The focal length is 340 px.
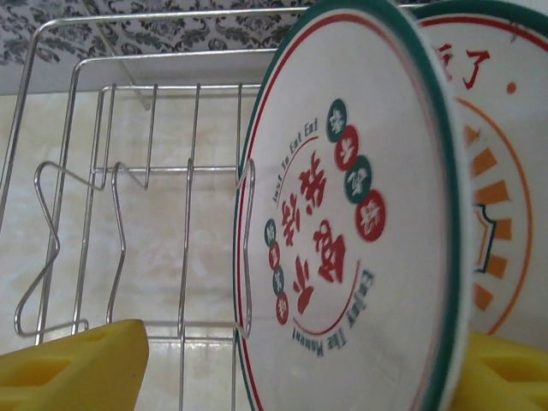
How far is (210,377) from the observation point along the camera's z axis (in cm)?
22.2

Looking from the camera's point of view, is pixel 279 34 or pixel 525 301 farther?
pixel 279 34

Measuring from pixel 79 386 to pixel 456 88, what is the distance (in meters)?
0.139

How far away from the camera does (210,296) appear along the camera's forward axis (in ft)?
0.763

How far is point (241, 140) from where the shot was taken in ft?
0.829

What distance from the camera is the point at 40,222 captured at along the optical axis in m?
0.250

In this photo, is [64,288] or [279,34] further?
[64,288]

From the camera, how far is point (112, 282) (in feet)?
0.781

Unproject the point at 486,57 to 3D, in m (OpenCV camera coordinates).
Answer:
(0.067, -0.048, 0.106)

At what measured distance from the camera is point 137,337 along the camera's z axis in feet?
0.284

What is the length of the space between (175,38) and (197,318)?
0.611 feet

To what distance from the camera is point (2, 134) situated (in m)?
0.266

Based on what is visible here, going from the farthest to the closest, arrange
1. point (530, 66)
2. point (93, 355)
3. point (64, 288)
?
point (64, 288) → point (530, 66) → point (93, 355)

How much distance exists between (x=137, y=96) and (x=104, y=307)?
162mm

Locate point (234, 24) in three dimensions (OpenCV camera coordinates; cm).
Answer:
(-2.5, -11.4, 20.5)

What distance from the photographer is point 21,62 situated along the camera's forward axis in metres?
0.235

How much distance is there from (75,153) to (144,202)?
0.070 m
